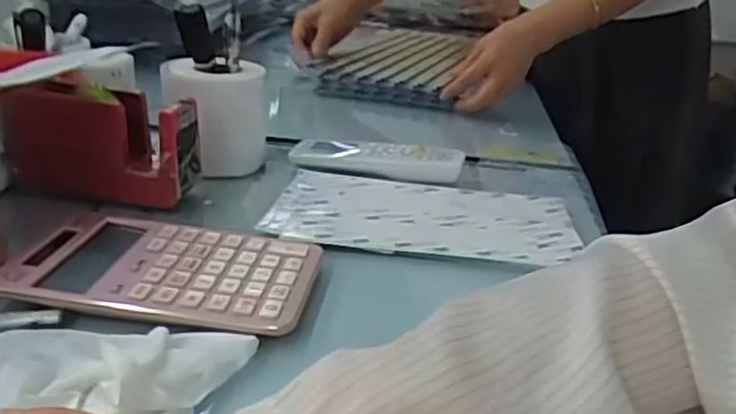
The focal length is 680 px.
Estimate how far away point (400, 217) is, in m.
0.56
